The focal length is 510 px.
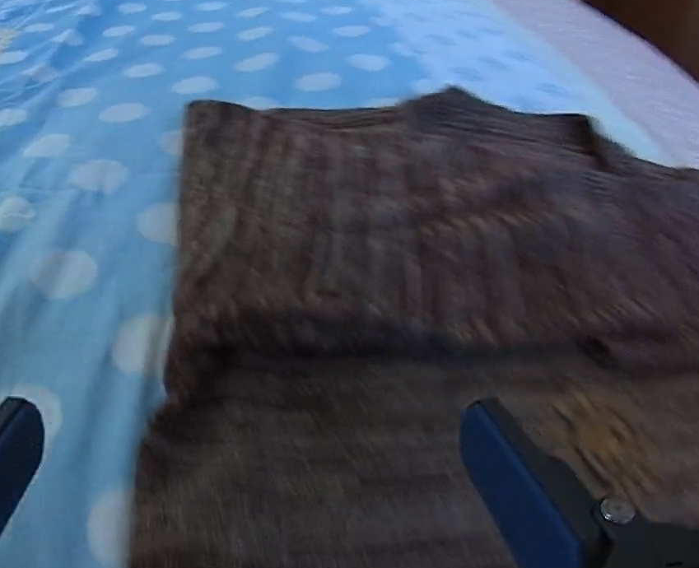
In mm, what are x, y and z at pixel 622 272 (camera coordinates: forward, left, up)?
(214, -132, 4)

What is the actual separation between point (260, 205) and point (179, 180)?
5.5 centimetres

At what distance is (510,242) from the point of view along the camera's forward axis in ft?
0.705

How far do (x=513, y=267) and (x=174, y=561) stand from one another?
0.166 m

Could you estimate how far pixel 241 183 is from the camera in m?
0.216

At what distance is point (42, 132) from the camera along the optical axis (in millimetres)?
248

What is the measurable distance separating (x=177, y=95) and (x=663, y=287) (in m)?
0.302

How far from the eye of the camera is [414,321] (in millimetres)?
178

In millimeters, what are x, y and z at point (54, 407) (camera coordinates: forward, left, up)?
(141, 95, -43)

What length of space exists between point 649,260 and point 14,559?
0.288m

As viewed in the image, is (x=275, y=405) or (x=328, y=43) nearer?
(x=275, y=405)

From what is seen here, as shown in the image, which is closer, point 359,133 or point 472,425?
point 472,425

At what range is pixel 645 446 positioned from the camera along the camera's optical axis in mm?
158

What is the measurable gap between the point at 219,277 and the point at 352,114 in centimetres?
14.8

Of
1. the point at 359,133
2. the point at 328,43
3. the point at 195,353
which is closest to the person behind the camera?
the point at 195,353

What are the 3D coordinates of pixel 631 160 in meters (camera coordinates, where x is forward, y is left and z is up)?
(0.299, -0.198, 0.078)

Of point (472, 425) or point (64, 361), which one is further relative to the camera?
point (64, 361)

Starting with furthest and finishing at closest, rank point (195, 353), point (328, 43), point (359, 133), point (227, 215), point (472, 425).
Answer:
point (328, 43)
point (359, 133)
point (227, 215)
point (195, 353)
point (472, 425)

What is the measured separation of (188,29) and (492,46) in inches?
11.12

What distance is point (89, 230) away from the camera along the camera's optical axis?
0.657 feet

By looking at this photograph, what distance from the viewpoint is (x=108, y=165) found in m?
0.234

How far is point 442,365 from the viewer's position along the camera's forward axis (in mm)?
172

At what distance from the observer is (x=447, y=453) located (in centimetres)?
14.9
